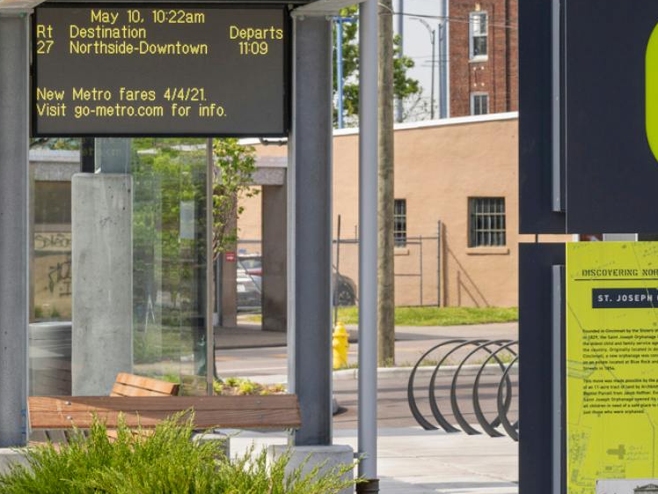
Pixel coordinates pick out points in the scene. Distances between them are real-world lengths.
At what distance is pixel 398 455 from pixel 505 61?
2066 inches

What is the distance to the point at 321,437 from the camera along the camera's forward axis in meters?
11.6

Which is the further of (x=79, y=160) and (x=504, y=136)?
(x=504, y=136)

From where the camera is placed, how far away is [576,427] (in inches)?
219

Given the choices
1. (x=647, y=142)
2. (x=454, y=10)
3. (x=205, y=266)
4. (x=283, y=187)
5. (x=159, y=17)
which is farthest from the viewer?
(x=454, y=10)

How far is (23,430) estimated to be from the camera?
433 inches

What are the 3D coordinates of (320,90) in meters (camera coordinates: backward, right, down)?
(-11.47, -0.05, -0.97)

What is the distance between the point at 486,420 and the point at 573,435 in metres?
17.1

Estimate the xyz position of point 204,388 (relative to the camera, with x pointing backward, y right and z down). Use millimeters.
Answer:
(-14032, -936, 1065)

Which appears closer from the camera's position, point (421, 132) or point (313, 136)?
point (313, 136)

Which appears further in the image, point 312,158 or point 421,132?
point 421,132

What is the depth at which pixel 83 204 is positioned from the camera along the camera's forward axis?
14.7 metres

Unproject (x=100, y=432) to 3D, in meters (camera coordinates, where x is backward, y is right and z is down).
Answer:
(-8.87, -1.09, 0.88)

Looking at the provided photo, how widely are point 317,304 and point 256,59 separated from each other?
5.20ft

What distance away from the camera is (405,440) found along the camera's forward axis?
20.6m

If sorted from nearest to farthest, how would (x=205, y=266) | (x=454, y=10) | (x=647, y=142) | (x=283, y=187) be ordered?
(x=647, y=142)
(x=205, y=266)
(x=283, y=187)
(x=454, y=10)

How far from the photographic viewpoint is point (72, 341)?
14971 millimetres

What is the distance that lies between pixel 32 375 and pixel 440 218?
3843 cm

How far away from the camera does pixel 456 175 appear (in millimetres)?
54011

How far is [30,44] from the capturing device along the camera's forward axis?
10.9 m

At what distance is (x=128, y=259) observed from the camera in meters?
14.7

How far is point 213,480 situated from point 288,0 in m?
4.33

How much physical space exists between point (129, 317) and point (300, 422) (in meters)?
3.69
